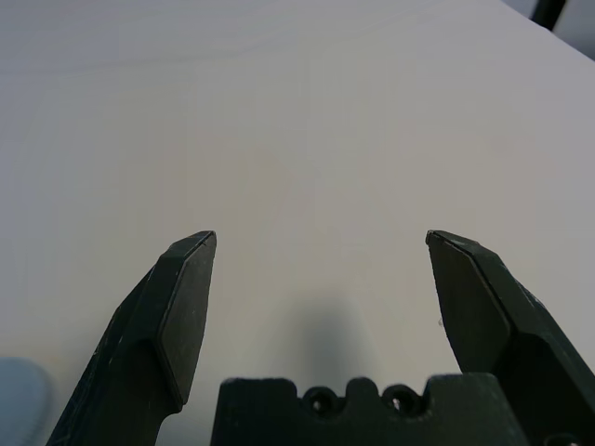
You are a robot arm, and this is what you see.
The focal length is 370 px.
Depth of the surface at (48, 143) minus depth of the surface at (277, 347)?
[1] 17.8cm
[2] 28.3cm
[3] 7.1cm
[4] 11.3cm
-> [4]
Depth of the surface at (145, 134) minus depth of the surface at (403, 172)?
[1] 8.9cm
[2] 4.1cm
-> [2]
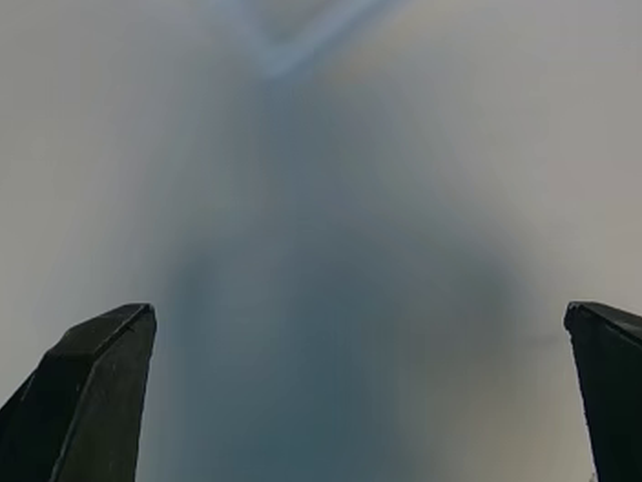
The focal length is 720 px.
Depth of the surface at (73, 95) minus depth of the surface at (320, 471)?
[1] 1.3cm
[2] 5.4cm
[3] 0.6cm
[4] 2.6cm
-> [2]
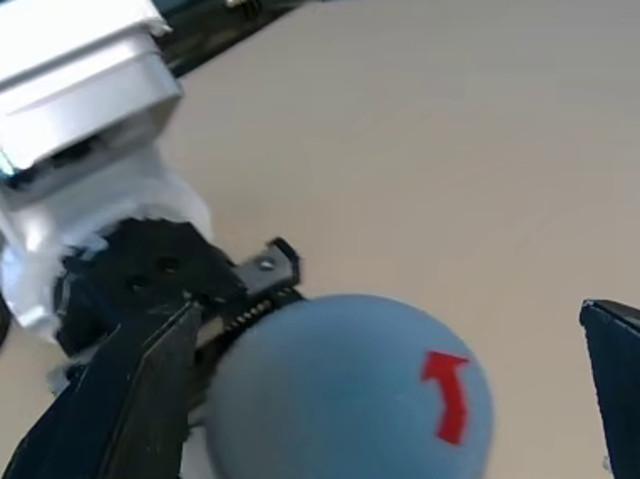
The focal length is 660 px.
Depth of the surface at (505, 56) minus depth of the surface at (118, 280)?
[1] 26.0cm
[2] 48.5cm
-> [2]
